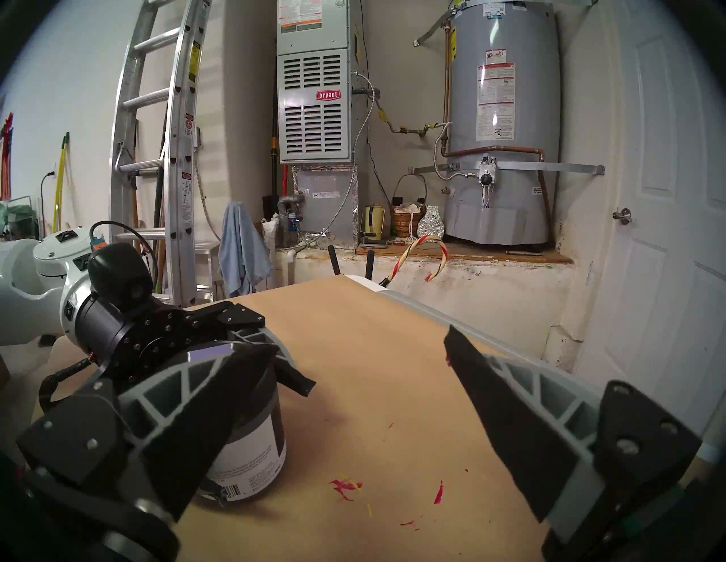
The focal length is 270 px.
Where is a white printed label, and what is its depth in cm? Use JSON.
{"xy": [324, 194], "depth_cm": 150.1}
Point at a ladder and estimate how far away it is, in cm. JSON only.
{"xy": [180, 96], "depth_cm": 98.5}
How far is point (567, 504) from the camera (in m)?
0.05
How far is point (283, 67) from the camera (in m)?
1.18
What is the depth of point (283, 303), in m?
0.41
